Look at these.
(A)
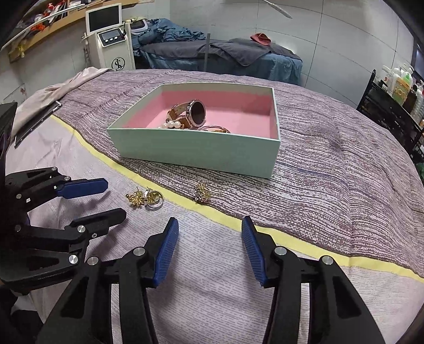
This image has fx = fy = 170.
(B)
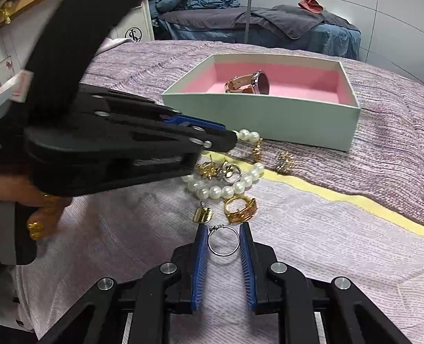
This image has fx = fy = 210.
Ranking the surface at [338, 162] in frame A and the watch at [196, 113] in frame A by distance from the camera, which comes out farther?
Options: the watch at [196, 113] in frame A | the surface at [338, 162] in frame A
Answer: the watch at [196, 113] in frame A
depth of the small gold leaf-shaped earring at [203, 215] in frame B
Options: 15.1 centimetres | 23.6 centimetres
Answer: 15.1 centimetres
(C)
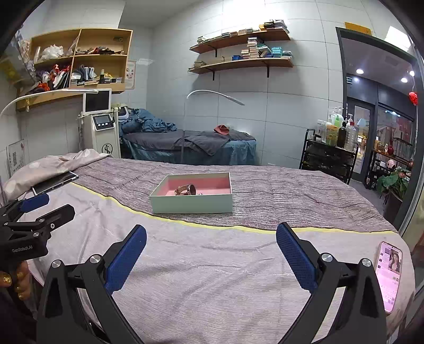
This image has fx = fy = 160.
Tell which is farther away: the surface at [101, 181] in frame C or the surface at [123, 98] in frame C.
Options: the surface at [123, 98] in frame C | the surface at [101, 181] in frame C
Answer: the surface at [123, 98] in frame C
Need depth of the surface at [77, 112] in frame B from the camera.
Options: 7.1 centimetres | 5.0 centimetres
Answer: 7.1 centimetres
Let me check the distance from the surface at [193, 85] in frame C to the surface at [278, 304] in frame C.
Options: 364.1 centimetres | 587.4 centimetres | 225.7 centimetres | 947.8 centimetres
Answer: 225.7 centimetres
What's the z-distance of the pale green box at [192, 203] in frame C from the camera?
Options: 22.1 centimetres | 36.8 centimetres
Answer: 36.8 centimetres
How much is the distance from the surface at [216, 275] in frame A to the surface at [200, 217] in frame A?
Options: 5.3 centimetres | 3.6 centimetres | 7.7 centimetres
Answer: 5.3 centimetres
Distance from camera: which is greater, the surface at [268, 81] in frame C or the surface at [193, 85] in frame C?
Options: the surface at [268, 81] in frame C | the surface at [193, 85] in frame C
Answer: the surface at [193, 85] in frame C
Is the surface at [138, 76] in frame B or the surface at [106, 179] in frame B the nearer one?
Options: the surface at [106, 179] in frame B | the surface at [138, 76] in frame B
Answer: the surface at [106, 179] in frame B
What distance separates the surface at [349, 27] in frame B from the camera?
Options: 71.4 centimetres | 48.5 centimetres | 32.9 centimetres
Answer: 71.4 centimetres
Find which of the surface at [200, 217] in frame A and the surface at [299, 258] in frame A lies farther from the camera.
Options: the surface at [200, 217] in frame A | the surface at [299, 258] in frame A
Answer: the surface at [200, 217] in frame A
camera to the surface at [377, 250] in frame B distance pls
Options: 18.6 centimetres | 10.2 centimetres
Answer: 10.2 centimetres
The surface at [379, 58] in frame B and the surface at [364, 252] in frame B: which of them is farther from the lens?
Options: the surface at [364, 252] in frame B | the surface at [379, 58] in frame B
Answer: the surface at [379, 58] in frame B
